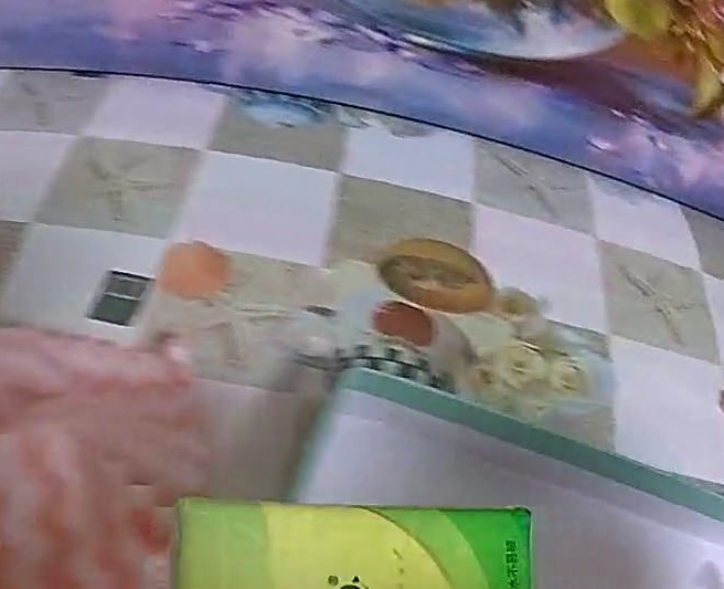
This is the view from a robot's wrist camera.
Q1. How far is the spot at pixel x=146, y=407 from where the picture was taken, in cm? Answer in JSON.
A1. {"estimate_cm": 23.3}

Q2. How far away from the viewer does the spot at pixel x=220, y=550 sit, in cm? Answer in JSON.
A2. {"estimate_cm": 9.9}

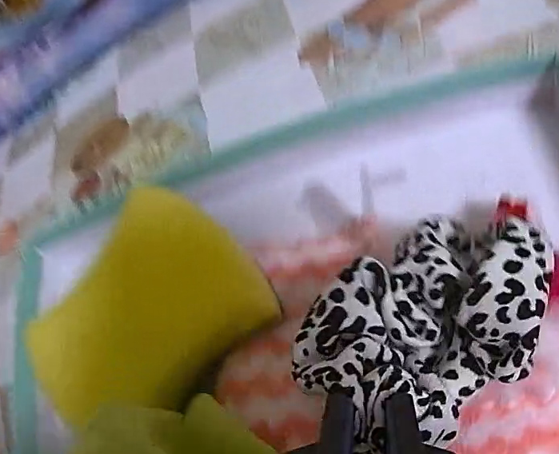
Q3. How far is the spot at pixel x=386, y=373 from where the picture was taken, in cm? Answer in JSON.
A3. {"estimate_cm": 12.5}

Q4. How far away from the viewer does the spot at pixel x=169, y=408 sit, in cm? Answer in JSON.
A4. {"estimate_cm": 17.1}

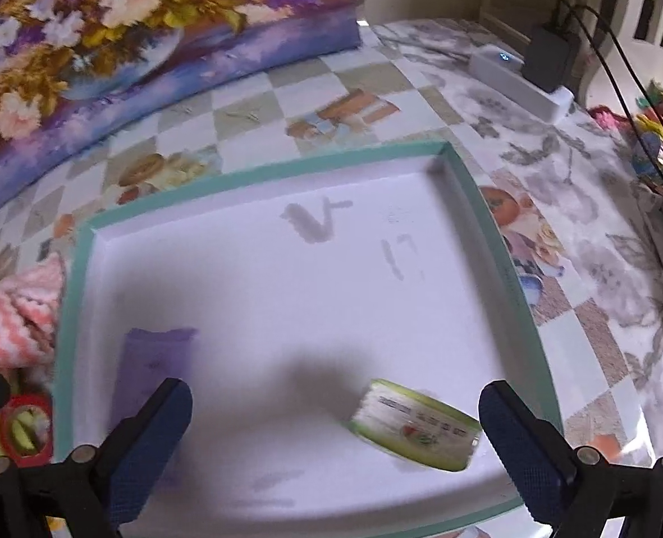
Q5. How far is the spot at pixel x=546, y=212 from where the picture was taken, in cm? Answer in JSON.
A5. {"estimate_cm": 22.7}

Q6. How far away from the viewer does the spot at pixel x=487, y=381 sit, in cm? Answer in JSON.
A6. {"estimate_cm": 17.6}

